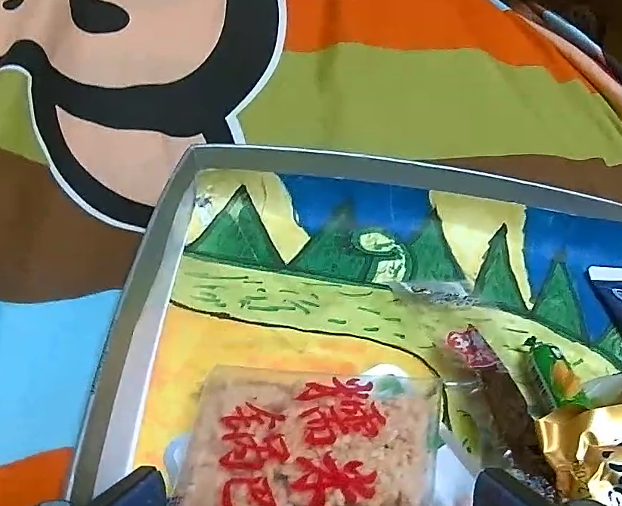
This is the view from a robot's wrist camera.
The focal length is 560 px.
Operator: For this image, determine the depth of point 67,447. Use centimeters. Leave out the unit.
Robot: 16.3
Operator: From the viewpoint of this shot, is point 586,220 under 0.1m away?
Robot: No.
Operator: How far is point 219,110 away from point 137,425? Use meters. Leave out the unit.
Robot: 0.176
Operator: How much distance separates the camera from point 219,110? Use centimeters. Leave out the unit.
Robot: 29.4
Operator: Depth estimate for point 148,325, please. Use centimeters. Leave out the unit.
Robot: 20.8
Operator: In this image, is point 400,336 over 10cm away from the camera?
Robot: Yes.
